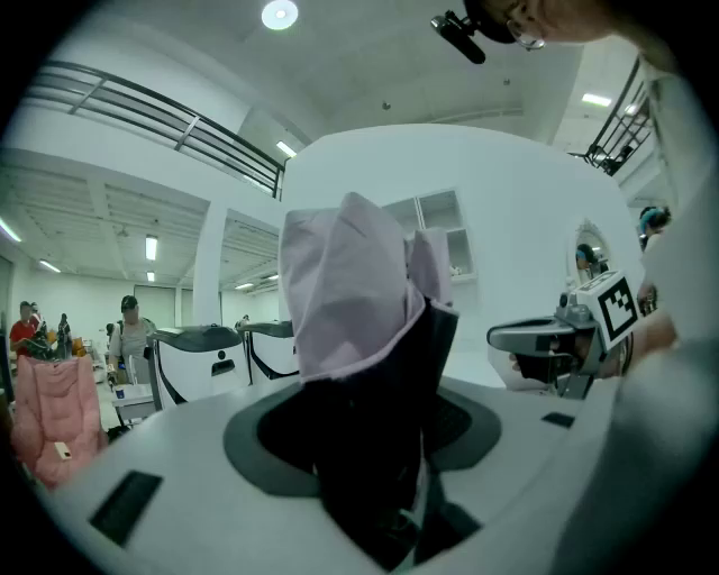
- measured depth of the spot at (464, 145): 1047 millimeters
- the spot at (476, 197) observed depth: 967 millimeters
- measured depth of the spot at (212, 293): 1330 millimeters
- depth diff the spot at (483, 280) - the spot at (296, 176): -1225 millimeters
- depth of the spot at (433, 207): 1140 millimeters
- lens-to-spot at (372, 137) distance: 1538 millimeters
